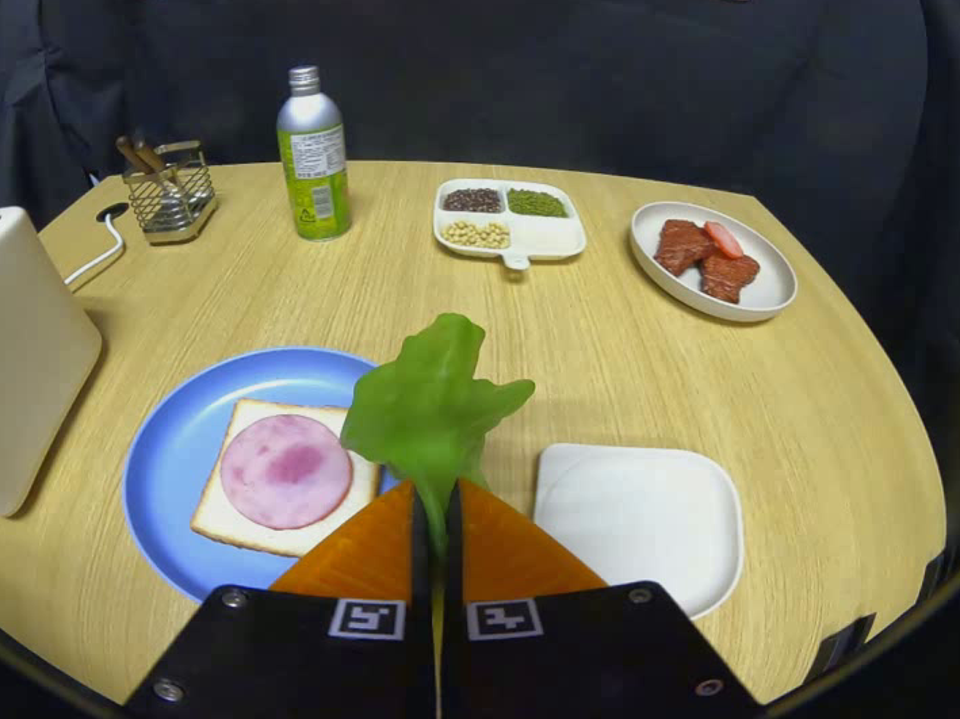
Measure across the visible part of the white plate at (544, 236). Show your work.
Physical span ≈ 16.4 cm
Edges: (433, 216), (584, 232)
Span in the image = √((584 − 433)² + (232 − 216)²) = 152 px
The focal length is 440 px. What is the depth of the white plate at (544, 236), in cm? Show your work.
Depth = focal length × physical span ÷ span in the image = 440 × 16.4 ÷ 152 = 47.5 cm
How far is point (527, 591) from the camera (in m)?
0.07
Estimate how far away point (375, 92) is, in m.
0.62
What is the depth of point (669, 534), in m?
0.20
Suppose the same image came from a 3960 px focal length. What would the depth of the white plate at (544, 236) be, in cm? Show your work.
Depth = focal length × physical span ÷ span in the image = 3960 × 16.4 ÷ 152 = 427.3 cm
